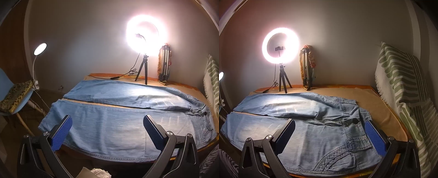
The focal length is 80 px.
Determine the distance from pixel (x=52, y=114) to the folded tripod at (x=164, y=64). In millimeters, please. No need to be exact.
744
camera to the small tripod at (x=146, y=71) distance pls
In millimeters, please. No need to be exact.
499
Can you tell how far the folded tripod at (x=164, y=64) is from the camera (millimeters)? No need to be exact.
483
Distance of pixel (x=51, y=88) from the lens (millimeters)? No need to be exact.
1088
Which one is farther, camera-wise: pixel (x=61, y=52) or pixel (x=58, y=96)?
pixel (x=58, y=96)
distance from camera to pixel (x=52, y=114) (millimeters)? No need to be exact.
321
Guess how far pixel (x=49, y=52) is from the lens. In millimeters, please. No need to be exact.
773
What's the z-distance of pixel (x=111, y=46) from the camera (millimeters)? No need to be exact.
593
